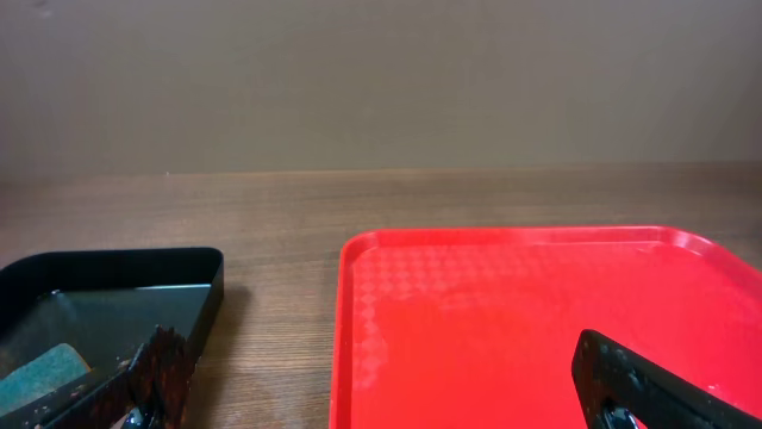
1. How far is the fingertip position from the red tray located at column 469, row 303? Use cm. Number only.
27.7
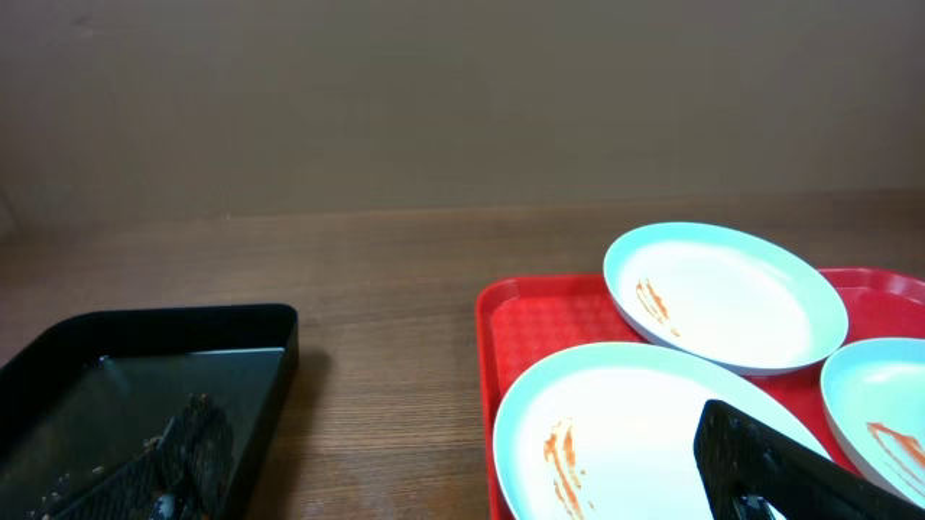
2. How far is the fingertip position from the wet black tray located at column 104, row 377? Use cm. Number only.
37.7
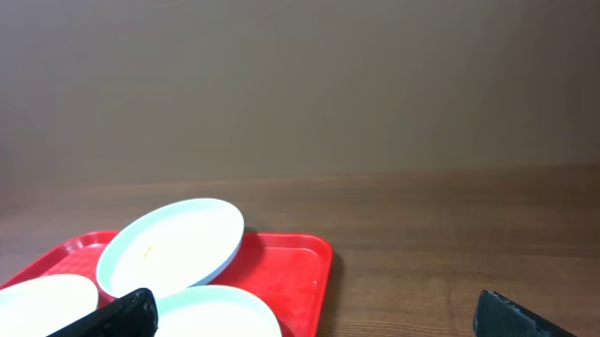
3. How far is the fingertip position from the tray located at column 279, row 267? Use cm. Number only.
31.6
